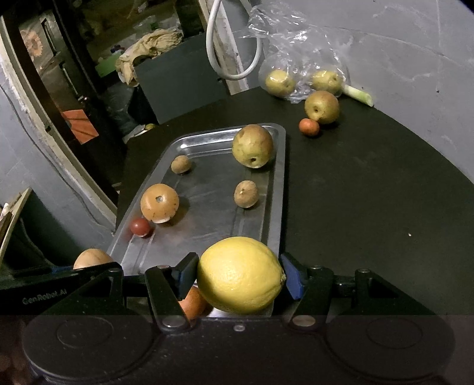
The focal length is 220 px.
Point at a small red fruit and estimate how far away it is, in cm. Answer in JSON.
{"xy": [309, 126], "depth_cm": 28.8}
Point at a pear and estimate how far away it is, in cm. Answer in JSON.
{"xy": [321, 107], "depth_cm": 28.1}
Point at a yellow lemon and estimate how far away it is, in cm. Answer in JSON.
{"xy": [240, 274], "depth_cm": 11.4}
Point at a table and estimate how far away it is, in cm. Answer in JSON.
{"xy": [370, 192], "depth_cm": 21.6}
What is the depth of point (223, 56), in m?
0.639
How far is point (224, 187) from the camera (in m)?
0.282
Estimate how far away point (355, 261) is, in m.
0.175
